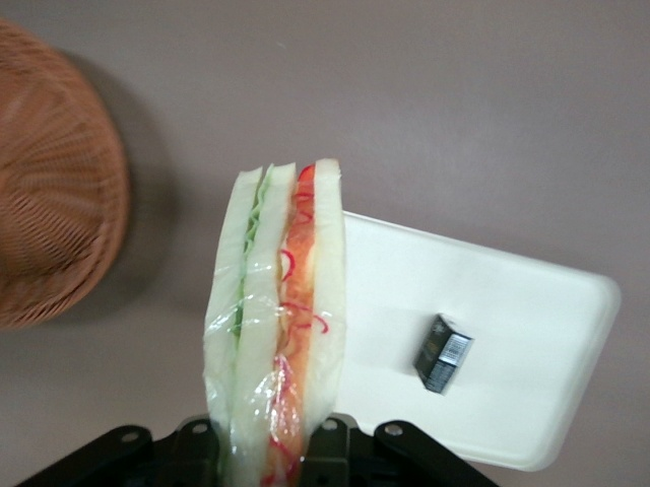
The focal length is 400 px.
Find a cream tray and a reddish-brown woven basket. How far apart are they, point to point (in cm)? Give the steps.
Cream tray: pixel (529, 336), depth ≈ 46.6 cm
Reddish-brown woven basket: pixel (50, 233), depth ≈ 40.9 cm
Difference across the image ≈ 54.3 cm
Depth difference = 46.6 − 40.9 = 5.7 cm
Total distance = √(difference across the image² + depth difference²) = √(54.3² + 5.7²) = 54.6 cm
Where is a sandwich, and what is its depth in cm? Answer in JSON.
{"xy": [273, 325], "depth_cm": 11.2}
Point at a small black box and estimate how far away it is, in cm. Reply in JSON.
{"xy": [444, 353], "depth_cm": 40.4}
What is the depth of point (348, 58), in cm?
40.5
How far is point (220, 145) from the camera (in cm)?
41.7
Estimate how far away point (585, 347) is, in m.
0.47
